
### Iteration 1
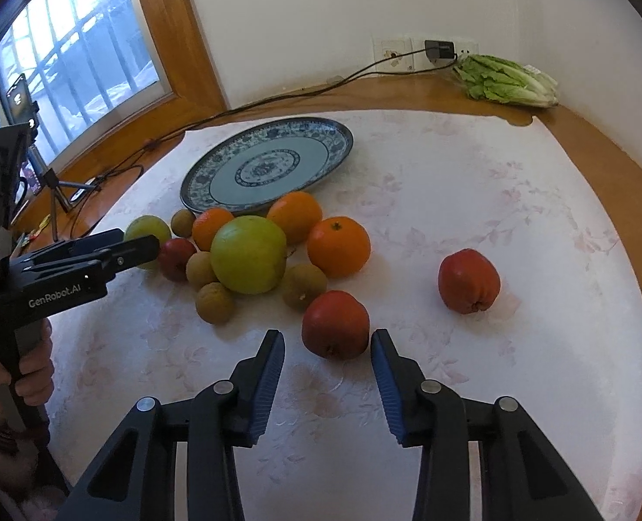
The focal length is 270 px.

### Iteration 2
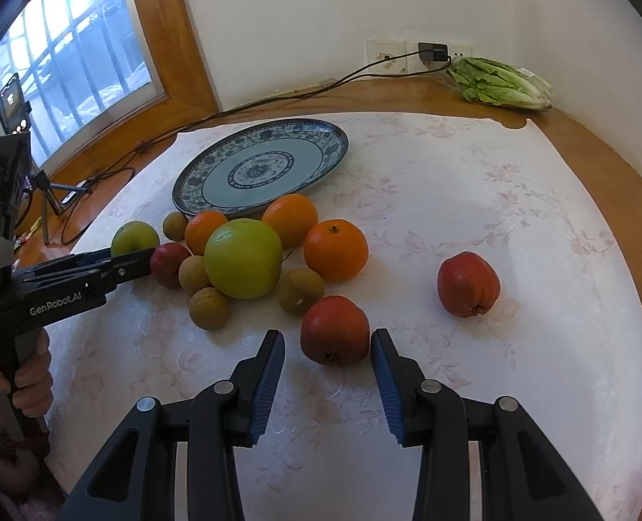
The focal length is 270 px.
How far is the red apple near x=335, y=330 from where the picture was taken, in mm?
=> Roughly 109 millimeters
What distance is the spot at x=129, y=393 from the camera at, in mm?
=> Roughly 124 millimeters
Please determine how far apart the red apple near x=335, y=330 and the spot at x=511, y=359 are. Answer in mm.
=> Roughly 93 millimeters
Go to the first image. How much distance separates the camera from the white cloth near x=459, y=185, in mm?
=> Roughly 190 millimeters
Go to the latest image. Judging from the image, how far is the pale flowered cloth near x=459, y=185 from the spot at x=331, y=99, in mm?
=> Roughly 314 millimeters
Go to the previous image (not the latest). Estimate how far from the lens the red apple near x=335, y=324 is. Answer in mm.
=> Roughly 111 millimeters
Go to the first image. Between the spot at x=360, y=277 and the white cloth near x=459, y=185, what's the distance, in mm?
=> Roughly 118 millimeters
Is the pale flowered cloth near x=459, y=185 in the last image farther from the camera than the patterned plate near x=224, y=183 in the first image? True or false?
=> False
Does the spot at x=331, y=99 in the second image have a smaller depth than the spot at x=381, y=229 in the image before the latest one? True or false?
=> False
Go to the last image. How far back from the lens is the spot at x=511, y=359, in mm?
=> Roughly 105 millimeters
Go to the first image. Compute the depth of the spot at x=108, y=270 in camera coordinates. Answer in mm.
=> Roughly 123 millimeters
